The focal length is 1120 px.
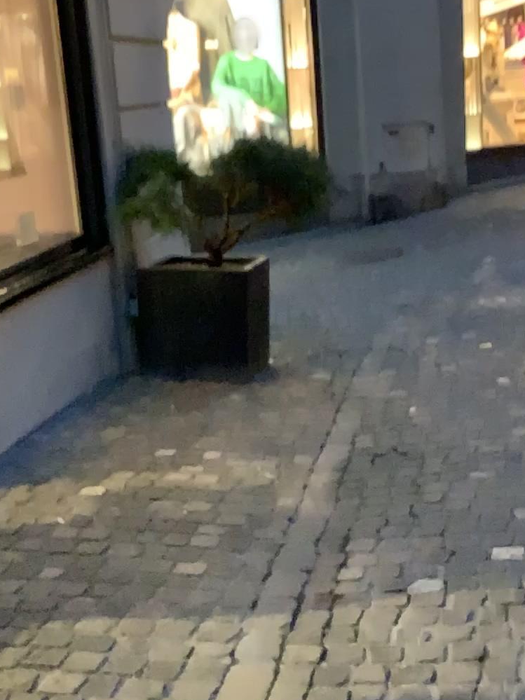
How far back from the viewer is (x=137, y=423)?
496 centimetres

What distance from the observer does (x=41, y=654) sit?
9.55ft

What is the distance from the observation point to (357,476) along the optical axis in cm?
420

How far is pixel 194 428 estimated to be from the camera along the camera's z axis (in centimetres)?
488

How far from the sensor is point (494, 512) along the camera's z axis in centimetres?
365

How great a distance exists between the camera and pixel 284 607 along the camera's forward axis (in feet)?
10.3

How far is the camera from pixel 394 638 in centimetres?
288
